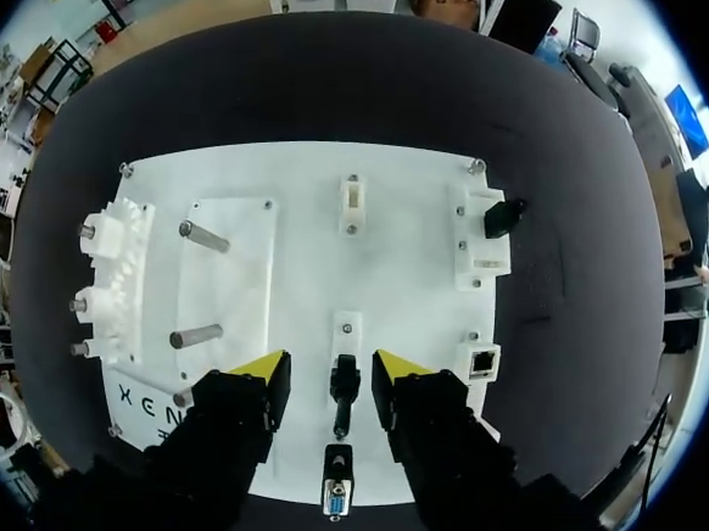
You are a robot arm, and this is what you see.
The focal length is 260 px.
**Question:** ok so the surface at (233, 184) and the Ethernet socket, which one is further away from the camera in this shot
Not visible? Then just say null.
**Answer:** I'd go with the surface at (233, 184).

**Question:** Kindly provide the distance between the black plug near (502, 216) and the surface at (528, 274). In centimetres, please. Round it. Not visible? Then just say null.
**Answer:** Straight line: 8 cm.

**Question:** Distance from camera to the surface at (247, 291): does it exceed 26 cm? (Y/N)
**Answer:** N

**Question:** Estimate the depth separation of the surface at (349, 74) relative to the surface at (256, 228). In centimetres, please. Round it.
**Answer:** About 3 cm further away.

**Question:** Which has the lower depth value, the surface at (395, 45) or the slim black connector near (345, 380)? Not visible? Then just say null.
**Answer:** Should be the slim black connector near (345, 380).

